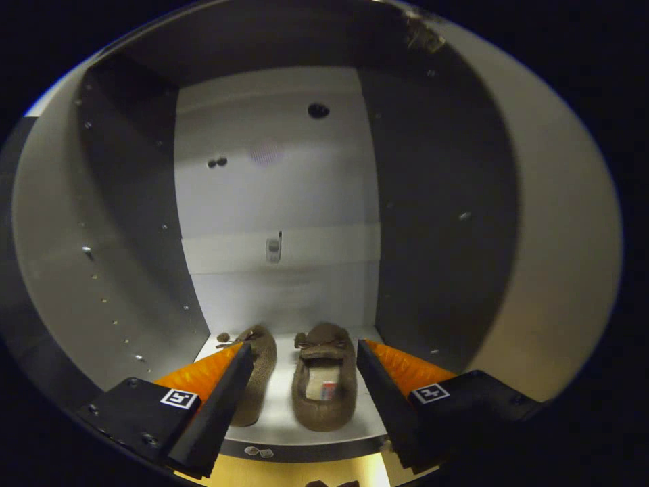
From the viewpoint, the small metal fitting near x=273, y=249 is farther than pixel x=436, y=298 by approximately 6.0 inches.
Pixel x=256, y=321 sits 15.4 inches from the camera.
Along the camera's viewing axis, the white back wall near x=272, y=202 is 13.5 inches out.
